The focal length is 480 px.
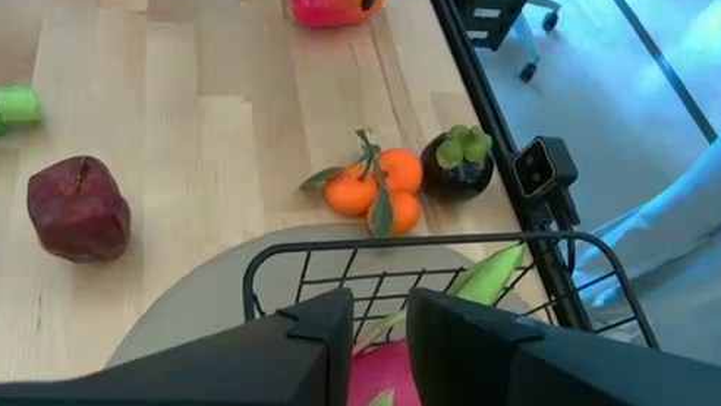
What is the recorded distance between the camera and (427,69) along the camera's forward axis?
0.541 metres

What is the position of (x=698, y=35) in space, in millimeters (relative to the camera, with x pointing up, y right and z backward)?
(923, 1868, -2751)

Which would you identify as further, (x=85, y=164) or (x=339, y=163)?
(x=339, y=163)

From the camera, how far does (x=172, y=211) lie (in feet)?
1.214

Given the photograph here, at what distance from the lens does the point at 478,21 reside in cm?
84.7

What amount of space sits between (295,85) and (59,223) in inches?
10.35

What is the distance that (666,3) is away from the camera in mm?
2880

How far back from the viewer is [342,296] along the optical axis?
0.097 metres

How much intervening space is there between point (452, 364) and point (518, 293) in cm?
35.9

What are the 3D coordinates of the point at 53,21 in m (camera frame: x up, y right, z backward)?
(0.173, -0.292, -0.443)

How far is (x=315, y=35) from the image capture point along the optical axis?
52.3cm

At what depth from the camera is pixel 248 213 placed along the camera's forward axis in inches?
15.22

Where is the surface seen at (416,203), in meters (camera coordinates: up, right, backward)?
(0.000, 0.047, -0.400)

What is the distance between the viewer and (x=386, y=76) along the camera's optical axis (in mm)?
517

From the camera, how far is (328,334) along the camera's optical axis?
69 mm

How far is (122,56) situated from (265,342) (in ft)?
1.513

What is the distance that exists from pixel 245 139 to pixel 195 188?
67mm

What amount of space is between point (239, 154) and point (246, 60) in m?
0.118

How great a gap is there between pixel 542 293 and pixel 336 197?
0.201 metres

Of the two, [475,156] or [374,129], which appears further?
[374,129]

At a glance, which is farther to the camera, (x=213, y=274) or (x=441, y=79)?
(x=441, y=79)

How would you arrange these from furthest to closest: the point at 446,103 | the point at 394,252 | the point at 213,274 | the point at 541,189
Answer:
1. the point at 446,103
2. the point at 541,189
3. the point at 394,252
4. the point at 213,274

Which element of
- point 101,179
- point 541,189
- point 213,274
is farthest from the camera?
point 541,189
